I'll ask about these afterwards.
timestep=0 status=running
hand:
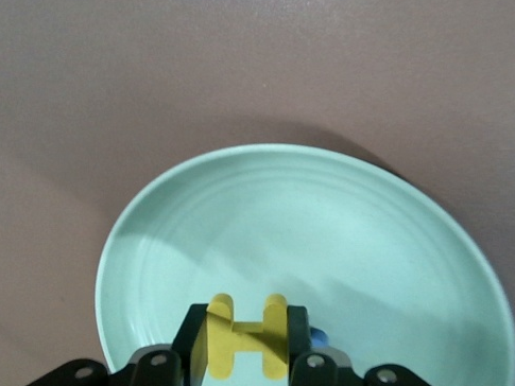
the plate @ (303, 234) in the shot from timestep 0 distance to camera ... 19.9 cm
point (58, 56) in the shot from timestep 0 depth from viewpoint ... 21.6 cm
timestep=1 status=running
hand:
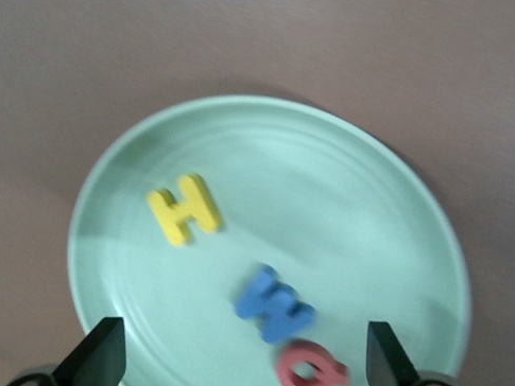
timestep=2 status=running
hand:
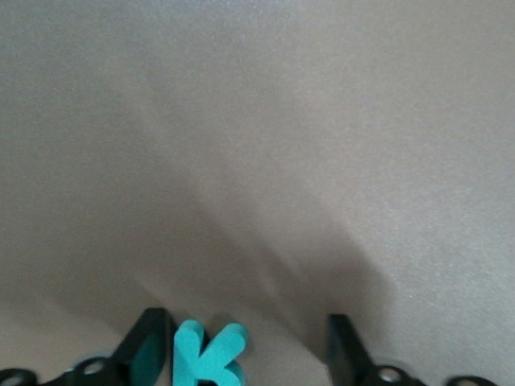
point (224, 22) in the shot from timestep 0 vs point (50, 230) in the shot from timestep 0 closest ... point (224, 22) in the shot from timestep 0
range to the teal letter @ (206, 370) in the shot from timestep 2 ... 14.6 cm
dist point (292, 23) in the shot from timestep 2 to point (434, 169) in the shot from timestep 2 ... 6.9 cm
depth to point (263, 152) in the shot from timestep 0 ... 17.1 cm
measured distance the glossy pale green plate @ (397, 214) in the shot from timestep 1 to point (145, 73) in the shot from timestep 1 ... 14.5 cm
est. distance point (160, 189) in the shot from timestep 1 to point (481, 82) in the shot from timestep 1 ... 16.3 cm
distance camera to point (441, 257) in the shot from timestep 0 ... 17.7 cm
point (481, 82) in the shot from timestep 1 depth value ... 17.4 cm
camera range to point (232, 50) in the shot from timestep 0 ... 18.9 cm
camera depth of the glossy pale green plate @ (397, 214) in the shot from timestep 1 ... 18.9 cm
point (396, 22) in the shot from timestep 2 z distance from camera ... 13.3 cm
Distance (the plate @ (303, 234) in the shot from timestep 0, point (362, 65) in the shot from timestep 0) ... 8.2 cm
